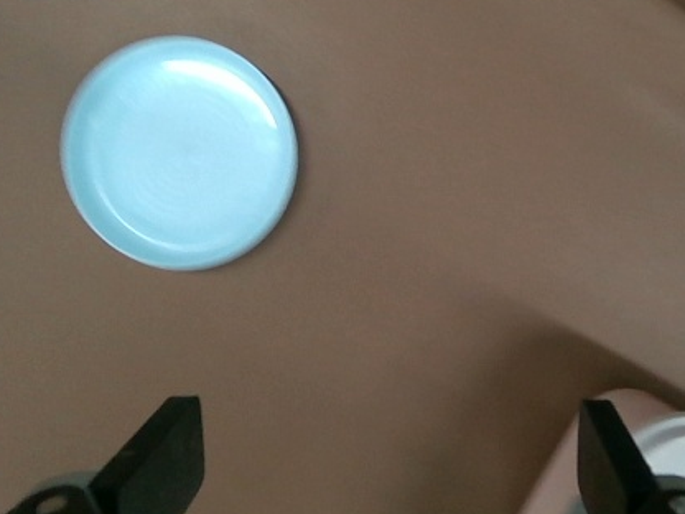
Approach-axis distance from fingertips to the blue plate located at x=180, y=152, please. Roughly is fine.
366 mm
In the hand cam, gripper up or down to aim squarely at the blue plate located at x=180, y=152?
up
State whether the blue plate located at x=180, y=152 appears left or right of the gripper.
left
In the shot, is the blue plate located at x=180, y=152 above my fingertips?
yes
